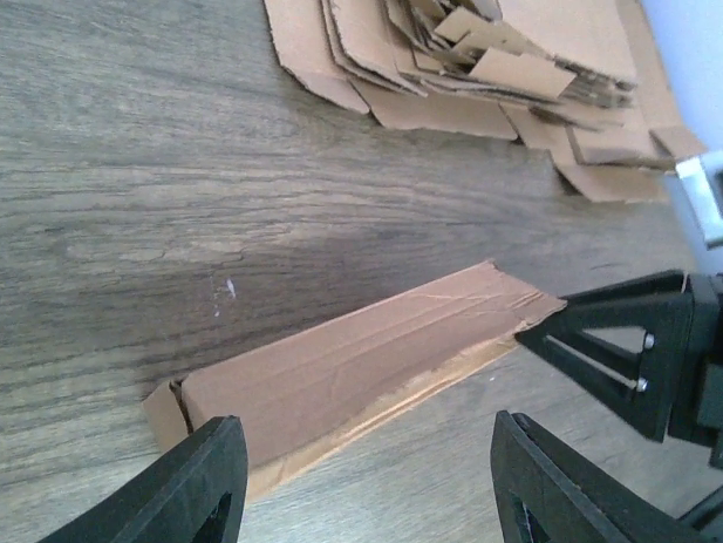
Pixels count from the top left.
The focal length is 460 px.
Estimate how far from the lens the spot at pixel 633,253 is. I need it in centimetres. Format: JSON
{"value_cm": 52.2}
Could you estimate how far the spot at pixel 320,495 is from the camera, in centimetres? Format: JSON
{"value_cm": 26.5}
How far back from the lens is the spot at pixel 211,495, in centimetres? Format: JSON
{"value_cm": 7.9}
